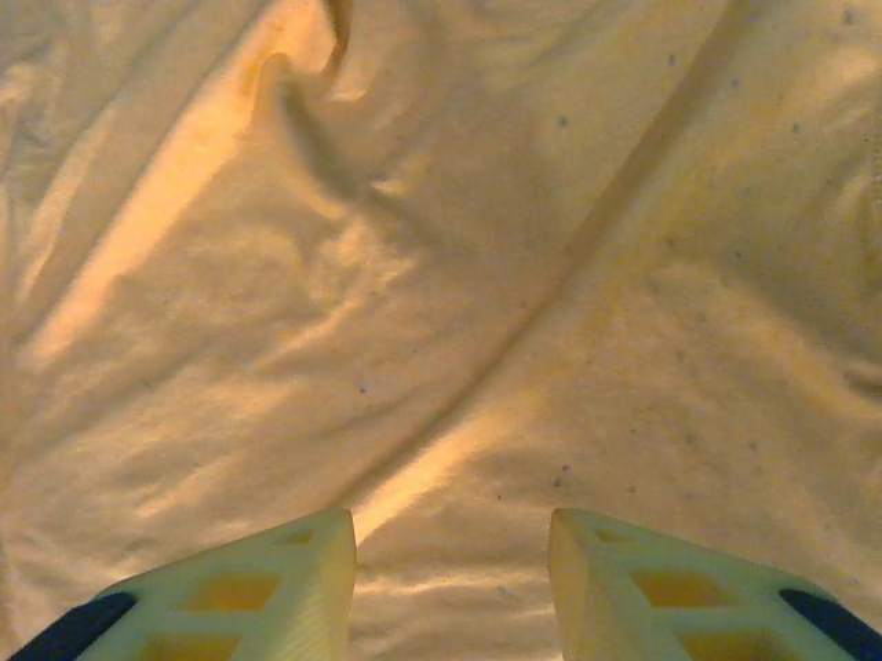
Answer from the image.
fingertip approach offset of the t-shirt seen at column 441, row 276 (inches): 5.5
